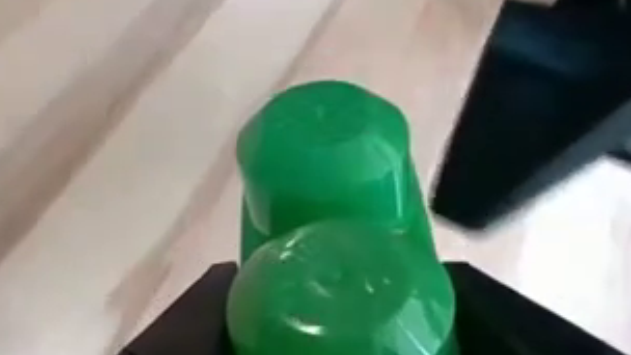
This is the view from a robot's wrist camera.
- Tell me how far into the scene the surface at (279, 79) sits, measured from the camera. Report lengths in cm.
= 31.0
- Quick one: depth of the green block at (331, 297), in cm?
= 7.8
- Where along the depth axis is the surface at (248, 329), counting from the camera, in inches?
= 3.1
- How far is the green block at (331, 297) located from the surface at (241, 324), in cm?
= 1.1
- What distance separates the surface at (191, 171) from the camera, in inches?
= 10.3
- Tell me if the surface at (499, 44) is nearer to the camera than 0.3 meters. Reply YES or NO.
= YES.
